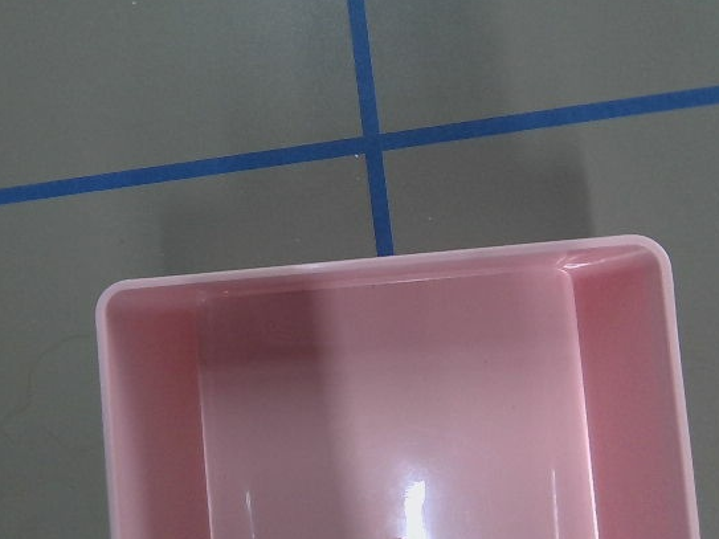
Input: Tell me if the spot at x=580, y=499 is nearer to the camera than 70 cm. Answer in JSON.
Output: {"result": true}
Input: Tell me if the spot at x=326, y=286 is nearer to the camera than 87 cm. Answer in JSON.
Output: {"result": true}
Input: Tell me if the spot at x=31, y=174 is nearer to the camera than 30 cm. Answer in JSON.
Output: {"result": false}
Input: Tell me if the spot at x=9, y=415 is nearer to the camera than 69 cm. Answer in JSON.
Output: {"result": true}
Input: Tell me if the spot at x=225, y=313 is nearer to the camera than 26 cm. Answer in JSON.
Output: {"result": false}
